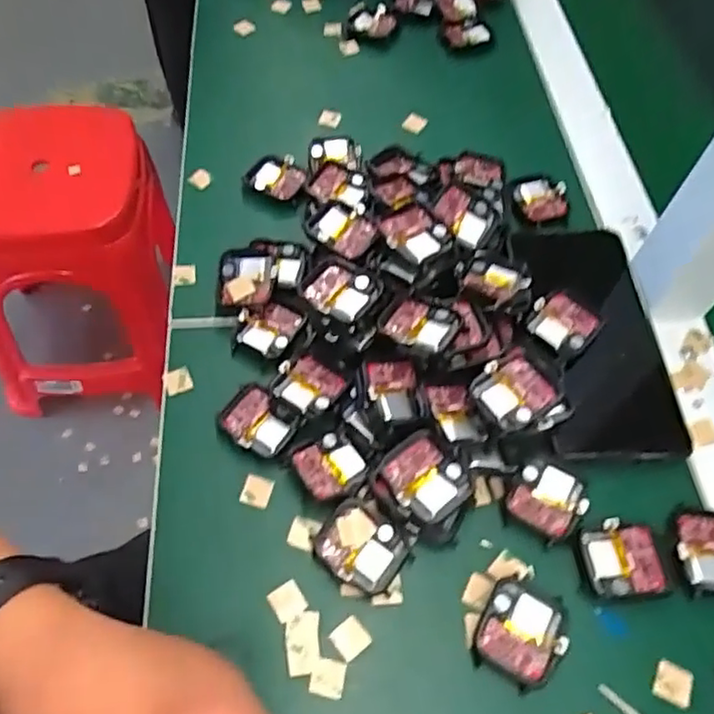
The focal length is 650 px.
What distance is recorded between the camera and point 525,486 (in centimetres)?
36.1

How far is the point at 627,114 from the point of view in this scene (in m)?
1.737

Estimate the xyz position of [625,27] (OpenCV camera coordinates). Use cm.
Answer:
(58.9, -73.0, 148.7)

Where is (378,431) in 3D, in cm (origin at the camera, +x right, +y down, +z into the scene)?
(1.1, 4.1, 35.7)

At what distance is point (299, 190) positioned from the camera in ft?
1.506

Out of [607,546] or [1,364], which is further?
[1,364]

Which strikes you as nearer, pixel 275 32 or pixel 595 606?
pixel 595 606

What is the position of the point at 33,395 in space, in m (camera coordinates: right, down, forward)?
(-0.560, 0.066, 1.081)

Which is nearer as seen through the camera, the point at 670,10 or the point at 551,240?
the point at 551,240

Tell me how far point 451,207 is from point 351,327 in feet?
0.370

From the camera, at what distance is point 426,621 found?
329 millimetres

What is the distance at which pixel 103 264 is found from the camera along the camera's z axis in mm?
869

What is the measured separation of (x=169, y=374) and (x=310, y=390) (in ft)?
0.295

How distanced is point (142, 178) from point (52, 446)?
19.68 inches

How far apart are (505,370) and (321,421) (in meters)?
0.105

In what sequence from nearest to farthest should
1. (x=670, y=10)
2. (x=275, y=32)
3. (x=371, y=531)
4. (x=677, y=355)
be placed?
(x=371, y=531) < (x=677, y=355) < (x=275, y=32) < (x=670, y=10)

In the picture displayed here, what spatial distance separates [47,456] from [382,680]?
96.0 cm

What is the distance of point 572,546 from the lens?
1.132ft

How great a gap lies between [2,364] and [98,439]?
0.206m

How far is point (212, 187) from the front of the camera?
47.6 centimetres

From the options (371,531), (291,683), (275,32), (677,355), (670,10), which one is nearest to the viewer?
(291,683)

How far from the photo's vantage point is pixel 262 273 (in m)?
0.411

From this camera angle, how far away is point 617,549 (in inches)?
13.59
